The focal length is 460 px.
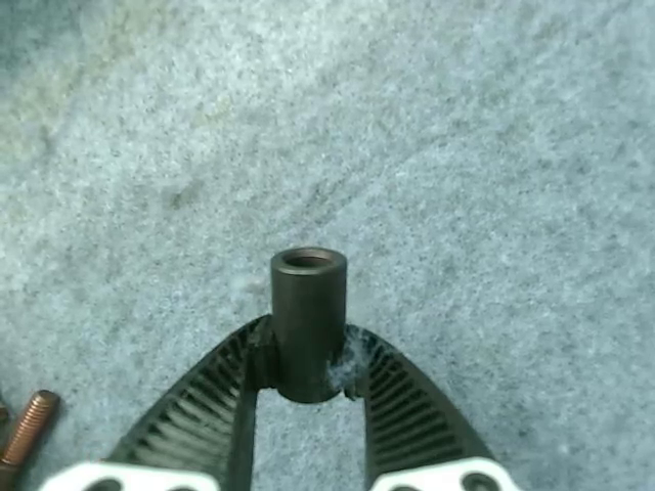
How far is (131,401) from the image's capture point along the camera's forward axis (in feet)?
0.571

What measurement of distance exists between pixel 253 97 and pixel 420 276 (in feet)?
0.298

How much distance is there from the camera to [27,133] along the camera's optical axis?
195 millimetres

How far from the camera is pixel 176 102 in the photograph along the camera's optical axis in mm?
180

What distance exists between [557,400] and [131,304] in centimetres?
15.3

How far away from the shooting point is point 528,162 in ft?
0.493

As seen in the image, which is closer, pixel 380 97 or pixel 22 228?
pixel 380 97

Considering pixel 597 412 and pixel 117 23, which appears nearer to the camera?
pixel 597 412

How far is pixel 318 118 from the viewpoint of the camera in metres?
0.167

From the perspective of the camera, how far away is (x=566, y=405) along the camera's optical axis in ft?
0.465

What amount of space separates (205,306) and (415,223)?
0.082 metres

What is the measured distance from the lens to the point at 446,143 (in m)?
0.157

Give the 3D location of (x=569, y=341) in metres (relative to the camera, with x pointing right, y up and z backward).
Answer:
(0.071, -0.029, -0.143)

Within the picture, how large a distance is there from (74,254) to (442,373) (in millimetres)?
149

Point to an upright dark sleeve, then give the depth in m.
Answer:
[306,306], 0.105 m

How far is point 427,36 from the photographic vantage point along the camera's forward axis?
6.35 inches

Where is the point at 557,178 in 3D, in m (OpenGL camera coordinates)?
(0.070, 0.022, -0.148)

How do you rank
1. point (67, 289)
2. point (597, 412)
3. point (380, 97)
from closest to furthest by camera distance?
point (597, 412) → point (380, 97) → point (67, 289)
